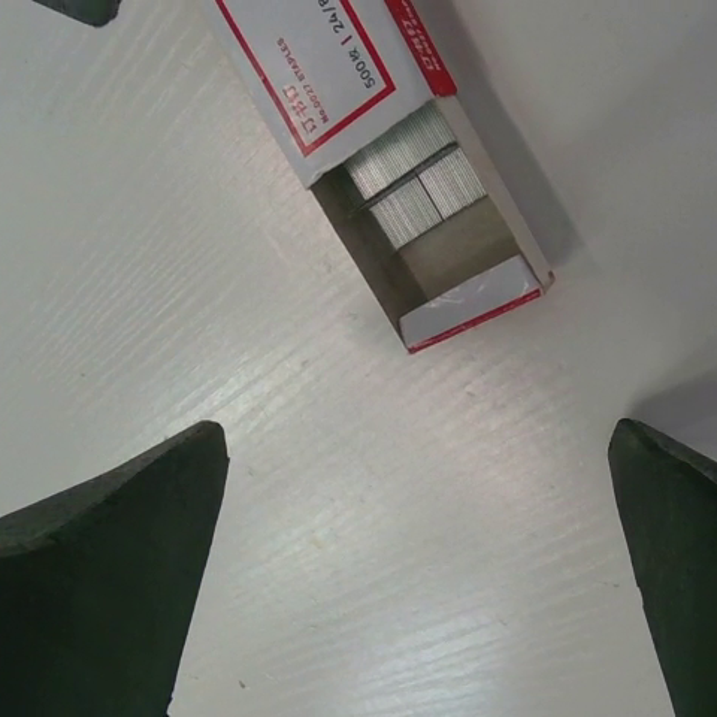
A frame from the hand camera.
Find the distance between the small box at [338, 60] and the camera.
128 mm
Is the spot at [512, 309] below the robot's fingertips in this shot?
no
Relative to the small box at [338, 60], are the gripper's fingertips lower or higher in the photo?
lower
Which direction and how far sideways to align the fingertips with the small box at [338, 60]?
left by 15 mm
